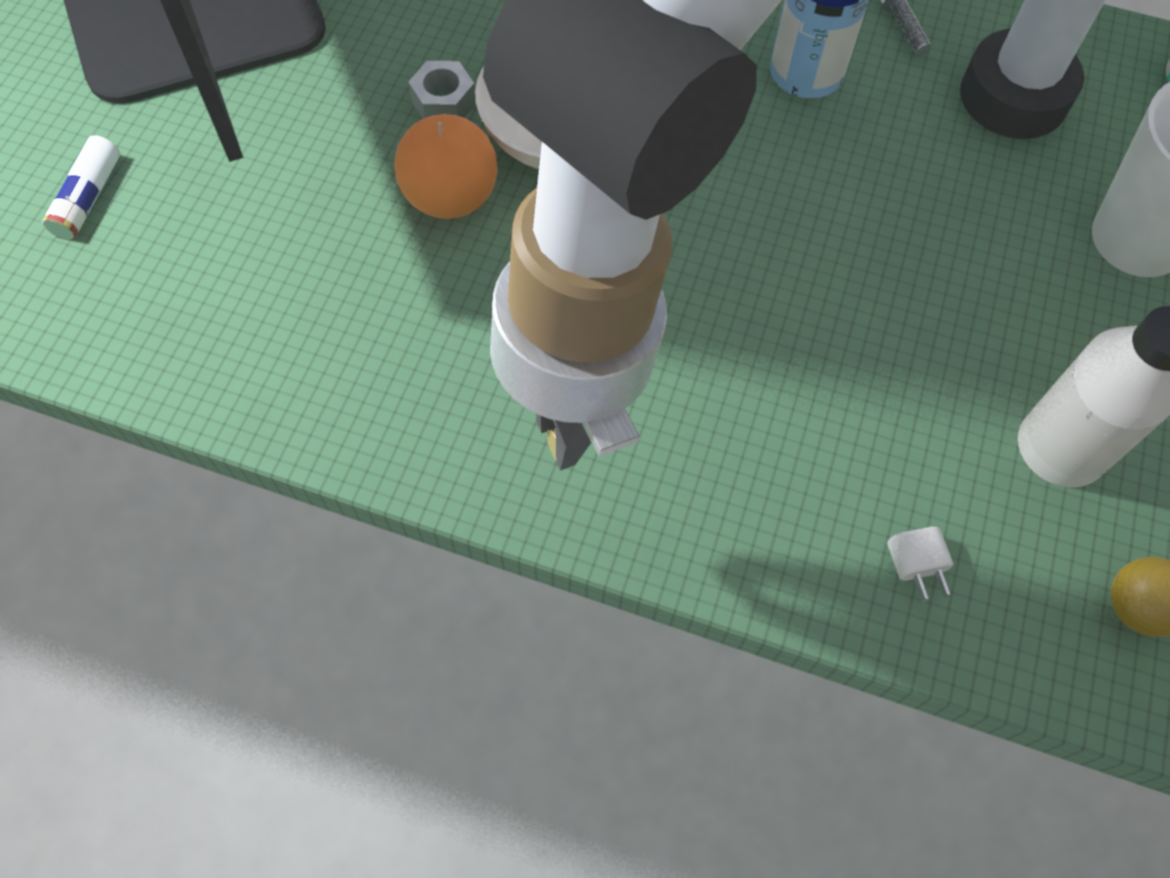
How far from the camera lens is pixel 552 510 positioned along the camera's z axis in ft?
2.054

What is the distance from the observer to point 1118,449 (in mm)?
589

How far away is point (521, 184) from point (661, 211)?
0.400 m

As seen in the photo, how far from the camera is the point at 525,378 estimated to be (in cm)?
43.2

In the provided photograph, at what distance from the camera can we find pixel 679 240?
0.709m

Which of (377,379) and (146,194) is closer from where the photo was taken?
(377,379)

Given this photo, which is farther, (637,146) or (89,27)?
(89,27)

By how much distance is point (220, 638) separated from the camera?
1.424 meters

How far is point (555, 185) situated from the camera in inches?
13.99

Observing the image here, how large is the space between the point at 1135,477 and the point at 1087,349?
116 mm

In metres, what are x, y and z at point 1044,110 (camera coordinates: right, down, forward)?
(0.306, -0.219, 0.720)

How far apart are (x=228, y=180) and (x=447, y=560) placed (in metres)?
0.826

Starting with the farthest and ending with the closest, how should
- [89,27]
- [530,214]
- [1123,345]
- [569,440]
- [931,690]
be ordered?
1. [89,27]
2. [931,690]
3. [1123,345]
4. [569,440]
5. [530,214]

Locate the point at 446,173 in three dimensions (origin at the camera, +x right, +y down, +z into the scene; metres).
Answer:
(-0.085, -0.163, 0.664)

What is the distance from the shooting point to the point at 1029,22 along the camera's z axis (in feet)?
2.260

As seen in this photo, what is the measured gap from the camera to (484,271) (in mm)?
696

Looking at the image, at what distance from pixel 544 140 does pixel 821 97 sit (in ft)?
1.573
